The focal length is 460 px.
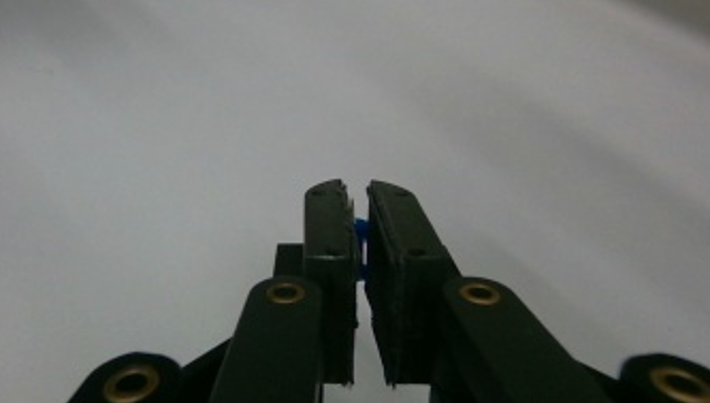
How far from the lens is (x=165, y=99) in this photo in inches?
7.11

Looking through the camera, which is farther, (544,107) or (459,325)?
(544,107)

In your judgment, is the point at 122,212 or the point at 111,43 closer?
the point at 122,212

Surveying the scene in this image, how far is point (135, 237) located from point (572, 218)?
5.68 inches

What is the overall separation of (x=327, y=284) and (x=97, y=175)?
0.405 ft

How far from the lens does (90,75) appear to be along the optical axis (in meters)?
0.19

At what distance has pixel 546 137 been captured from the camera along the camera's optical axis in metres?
0.17

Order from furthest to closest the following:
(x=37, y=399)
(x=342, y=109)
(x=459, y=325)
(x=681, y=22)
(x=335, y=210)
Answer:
(x=681, y=22)
(x=342, y=109)
(x=37, y=399)
(x=335, y=210)
(x=459, y=325)

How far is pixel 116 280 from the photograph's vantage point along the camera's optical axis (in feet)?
0.46

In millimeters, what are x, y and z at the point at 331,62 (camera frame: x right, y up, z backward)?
(-10, 58, -193)

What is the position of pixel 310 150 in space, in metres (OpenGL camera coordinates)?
(-0.017, 0.019, -0.169)

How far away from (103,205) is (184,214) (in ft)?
0.10

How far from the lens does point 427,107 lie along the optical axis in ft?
0.59

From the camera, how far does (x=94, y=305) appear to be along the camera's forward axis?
0.448 feet

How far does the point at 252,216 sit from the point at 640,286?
0.12 meters

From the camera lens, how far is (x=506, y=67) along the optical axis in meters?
0.19

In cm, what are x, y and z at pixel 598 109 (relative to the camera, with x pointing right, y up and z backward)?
(9.1, 3.5, -18.2)

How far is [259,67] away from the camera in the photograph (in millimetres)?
191

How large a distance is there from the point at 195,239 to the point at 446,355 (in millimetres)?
100

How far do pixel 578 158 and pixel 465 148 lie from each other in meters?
0.04

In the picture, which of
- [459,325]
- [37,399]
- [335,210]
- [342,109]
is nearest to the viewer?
[459,325]

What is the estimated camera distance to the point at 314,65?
7.55 inches
